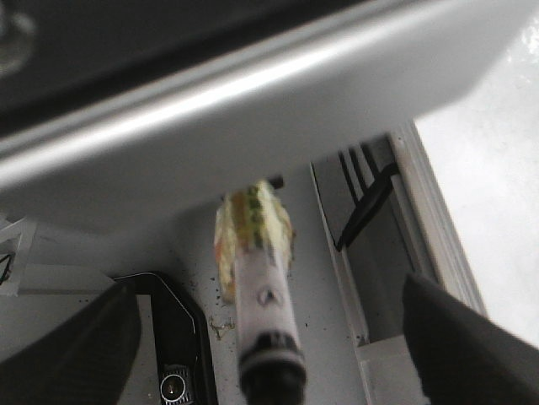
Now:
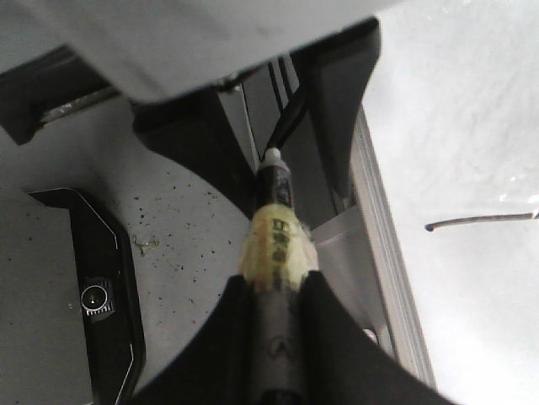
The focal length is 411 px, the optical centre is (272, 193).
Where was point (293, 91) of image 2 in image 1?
[367, 184]
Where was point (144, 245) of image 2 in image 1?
[220, 328]
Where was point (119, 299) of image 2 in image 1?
[196, 387]
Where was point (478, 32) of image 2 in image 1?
out of view
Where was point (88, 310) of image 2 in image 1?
[167, 401]
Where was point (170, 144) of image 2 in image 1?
moved
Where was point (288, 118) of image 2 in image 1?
[363, 209]
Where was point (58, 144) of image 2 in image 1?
[142, 229]
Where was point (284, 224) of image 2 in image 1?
moved
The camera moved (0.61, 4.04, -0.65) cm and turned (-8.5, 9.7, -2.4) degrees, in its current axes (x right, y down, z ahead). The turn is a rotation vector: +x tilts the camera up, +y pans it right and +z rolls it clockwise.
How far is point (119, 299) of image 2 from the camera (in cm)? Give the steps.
Same point in image 1: (196, 387)
Lens distortion: small
Corrected for the turn = (196, 387) rotated by (8.5, -9.7, 2.4) degrees = (121, 319)
Disparity in y = 319 - 299 = 20 px
Pixels from centre = 319 - 193 = 126 px
Depth = (focal length × move down - pixels from centre × move ahead) / disparity = (411 × 4.04 - 126 × (-0.65)) / 20 = (1660.44 - (-81.9)) / 20 = 1742.34 / 20 = 87.1 cm
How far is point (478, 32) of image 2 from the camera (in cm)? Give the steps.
Same point in image 1: out of view, so can't triangulate
Depth by eye ≈ 24.1 cm
